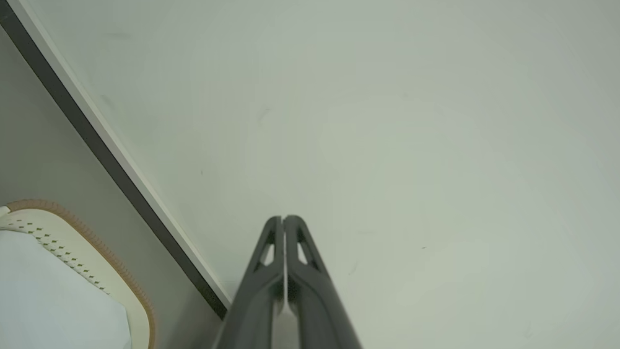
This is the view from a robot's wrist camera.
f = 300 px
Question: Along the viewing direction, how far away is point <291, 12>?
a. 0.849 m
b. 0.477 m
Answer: b. 0.477 m

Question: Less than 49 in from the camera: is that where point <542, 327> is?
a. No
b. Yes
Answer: b. Yes

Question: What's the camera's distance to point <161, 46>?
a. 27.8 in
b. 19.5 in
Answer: b. 19.5 in

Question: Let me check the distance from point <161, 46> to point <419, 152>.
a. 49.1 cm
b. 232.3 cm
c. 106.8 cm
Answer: a. 49.1 cm

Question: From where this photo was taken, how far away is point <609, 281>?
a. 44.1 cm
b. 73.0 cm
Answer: b. 73.0 cm

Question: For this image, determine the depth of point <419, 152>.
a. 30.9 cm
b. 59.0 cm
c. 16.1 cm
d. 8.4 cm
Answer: b. 59.0 cm

